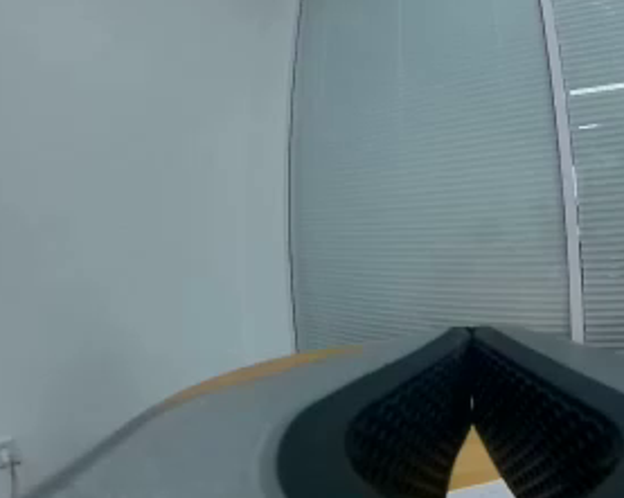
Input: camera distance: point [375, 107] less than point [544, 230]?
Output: Nope.
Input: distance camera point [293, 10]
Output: 1475 mm.
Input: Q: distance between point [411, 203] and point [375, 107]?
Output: 395 mm.
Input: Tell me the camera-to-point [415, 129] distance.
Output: 1056 mm.
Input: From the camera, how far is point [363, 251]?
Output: 1248 mm.
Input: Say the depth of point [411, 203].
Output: 1091 mm.
